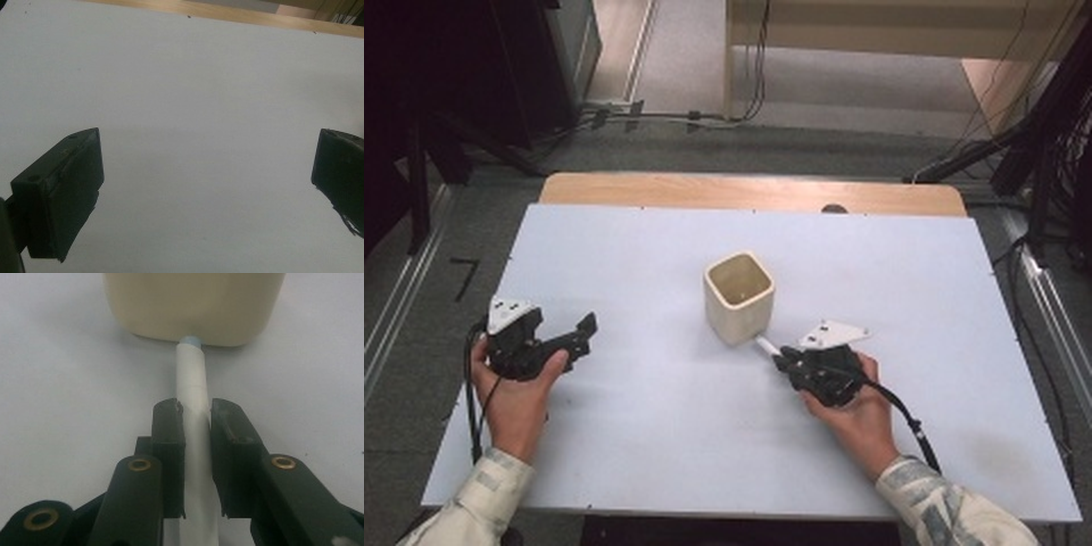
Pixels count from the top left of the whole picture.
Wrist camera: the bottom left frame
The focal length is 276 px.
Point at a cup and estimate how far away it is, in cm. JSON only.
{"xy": [195, 305], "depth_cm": 11.7}
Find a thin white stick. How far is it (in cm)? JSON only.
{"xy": [192, 381], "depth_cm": 10.7}
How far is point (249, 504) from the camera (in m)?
0.080
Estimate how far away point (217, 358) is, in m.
0.142
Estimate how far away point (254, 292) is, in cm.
11.3
